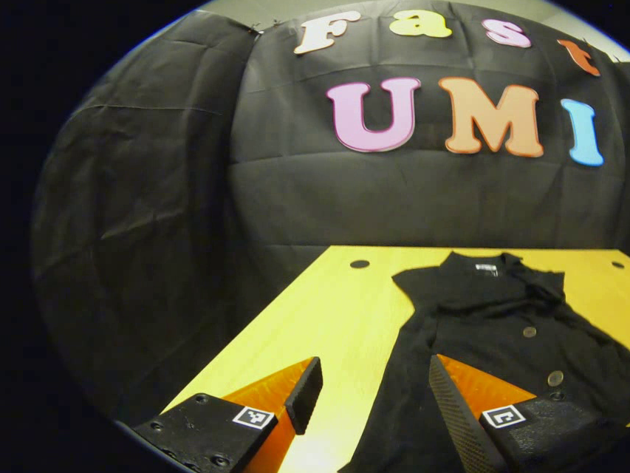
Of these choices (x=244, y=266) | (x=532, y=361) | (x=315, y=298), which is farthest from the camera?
(x=244, y=266)

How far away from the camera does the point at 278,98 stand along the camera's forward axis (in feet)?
2.47

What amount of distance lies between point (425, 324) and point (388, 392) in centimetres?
13.2

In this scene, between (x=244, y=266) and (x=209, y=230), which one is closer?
(x=209, y=230)

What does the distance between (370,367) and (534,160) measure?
2.471 feet

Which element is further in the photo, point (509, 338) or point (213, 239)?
point (213, 239)

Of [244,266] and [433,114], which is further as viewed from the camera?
[244,266]

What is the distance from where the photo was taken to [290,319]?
380mm

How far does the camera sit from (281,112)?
0.76 metres

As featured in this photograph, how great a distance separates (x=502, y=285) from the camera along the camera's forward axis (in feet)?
0.95

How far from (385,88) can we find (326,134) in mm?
265

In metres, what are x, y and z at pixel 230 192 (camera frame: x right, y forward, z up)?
(-0.345, 0.888, 0.197)

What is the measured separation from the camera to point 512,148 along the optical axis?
461mm

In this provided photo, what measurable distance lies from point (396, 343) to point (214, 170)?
81.8cm

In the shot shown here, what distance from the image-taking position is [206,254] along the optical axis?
716 mm

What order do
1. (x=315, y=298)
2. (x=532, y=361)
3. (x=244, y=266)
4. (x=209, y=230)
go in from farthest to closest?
1. (x=244, y=266)
2. (x=209, y=230)
3. (x=315, y=298)
4. (x=532, y=361)

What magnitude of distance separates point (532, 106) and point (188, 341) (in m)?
1.32

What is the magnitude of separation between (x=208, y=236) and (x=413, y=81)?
2.854 feet

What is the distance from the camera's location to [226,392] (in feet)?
0.73

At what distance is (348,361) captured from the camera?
26.1 cm

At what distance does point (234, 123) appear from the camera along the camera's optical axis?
0.83m

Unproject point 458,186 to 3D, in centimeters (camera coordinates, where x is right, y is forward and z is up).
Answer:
(41.5, 58.8, 17.8)

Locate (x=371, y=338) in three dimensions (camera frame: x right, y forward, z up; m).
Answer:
(0.073, 0.297, -0.166)
